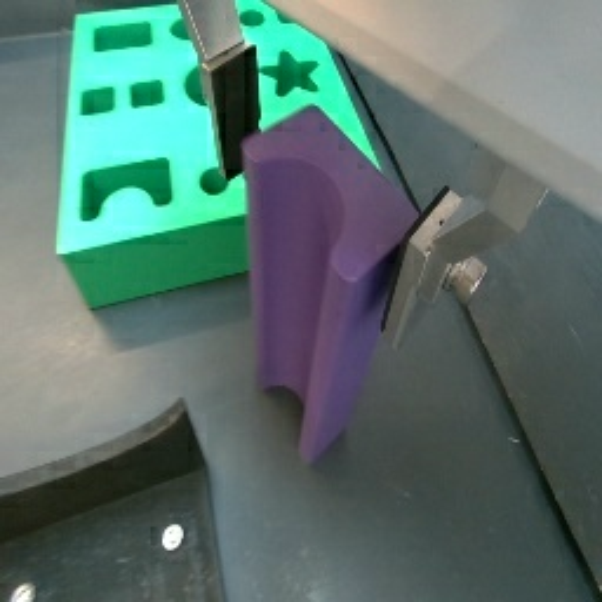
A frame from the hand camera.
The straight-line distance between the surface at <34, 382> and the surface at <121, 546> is 4.3 inches.
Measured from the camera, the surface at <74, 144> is 10.8 inches away.
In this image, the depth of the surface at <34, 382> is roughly 9.7 inches.
